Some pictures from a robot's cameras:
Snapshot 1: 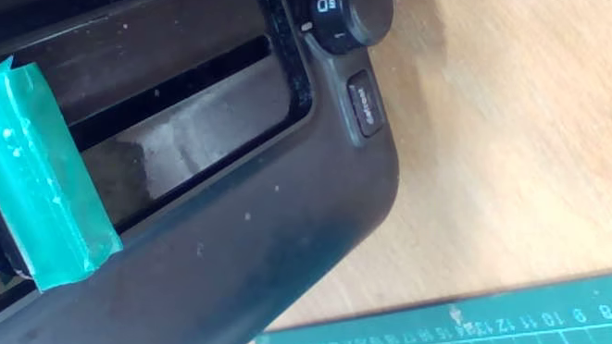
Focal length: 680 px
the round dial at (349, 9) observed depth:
10.4 inches
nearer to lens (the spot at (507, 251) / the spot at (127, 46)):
the spot at (127, 46)
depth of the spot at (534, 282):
13.3 inches
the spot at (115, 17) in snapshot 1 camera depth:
8.3 inches
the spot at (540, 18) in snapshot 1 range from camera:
11.0 inches
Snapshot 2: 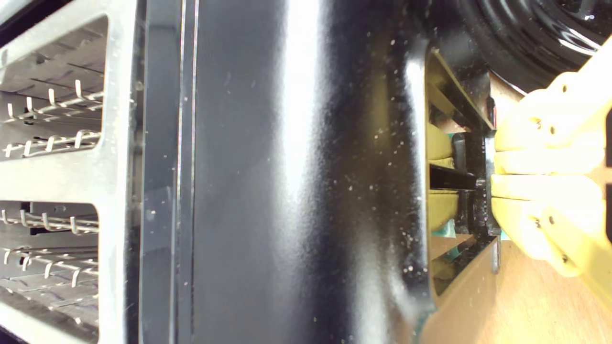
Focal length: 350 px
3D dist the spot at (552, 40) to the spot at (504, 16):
1.4 inches
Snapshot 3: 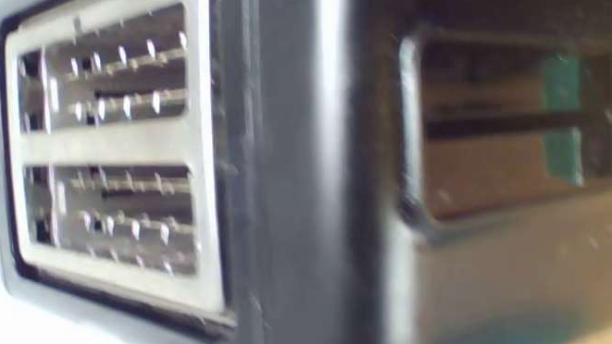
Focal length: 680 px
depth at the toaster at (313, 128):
8.4 inches
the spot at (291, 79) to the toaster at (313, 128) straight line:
0.8 inches
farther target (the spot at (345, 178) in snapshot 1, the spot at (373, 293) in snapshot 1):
the spot at (373, 293) in snapshot 1
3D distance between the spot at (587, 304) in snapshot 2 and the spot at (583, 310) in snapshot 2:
0.2 inches
